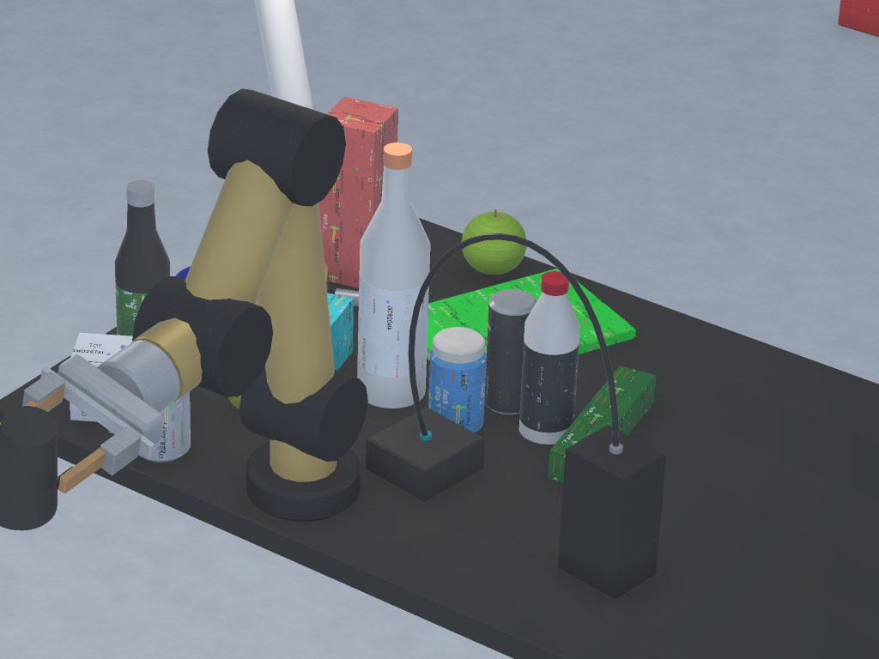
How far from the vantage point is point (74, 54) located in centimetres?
529.3

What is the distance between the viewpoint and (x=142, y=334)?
267.8cm

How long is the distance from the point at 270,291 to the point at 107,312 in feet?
5.60

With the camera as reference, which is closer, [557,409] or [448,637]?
[557,409]

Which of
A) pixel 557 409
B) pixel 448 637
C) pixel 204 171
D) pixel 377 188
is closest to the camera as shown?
pixel 557 409

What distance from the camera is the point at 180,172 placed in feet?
16.11

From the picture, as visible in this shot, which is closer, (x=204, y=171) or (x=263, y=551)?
(x=263, y=551)

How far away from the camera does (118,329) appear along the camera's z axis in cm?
317.0

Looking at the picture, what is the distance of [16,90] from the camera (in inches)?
203.10

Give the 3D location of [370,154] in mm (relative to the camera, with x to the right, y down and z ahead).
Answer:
(-79, -201, 3285)

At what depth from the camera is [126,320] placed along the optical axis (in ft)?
10.34

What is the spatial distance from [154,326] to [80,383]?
101mm

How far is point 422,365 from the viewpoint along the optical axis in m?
3.16

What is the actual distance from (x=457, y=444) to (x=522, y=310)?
171 mm

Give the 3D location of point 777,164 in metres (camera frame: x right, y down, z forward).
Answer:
(0.588, -0.288, 5.006)

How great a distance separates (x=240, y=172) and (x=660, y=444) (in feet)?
2.10

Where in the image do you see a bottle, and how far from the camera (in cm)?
(549,363), 305.5 cm

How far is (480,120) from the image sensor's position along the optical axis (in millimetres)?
5114
